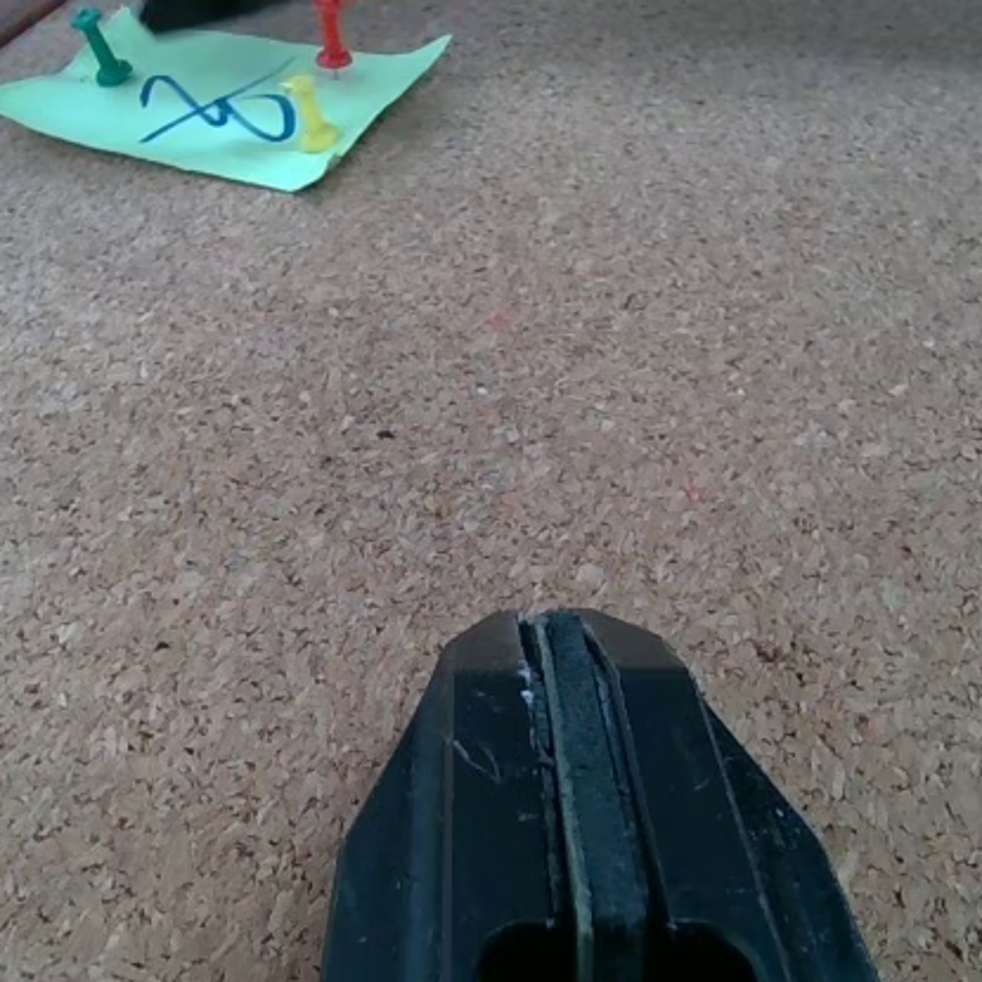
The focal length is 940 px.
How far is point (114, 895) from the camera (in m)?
0.096
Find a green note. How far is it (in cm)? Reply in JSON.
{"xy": [204, 105], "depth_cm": 19.0}
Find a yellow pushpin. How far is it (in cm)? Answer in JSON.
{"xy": [320, 131], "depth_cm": 18.1}
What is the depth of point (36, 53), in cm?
21.0
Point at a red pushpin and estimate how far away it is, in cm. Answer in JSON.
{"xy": [334, 57], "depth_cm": 19.4}
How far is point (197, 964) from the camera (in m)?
0.092
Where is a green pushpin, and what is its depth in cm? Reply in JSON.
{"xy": [114, 69], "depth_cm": 19.6}
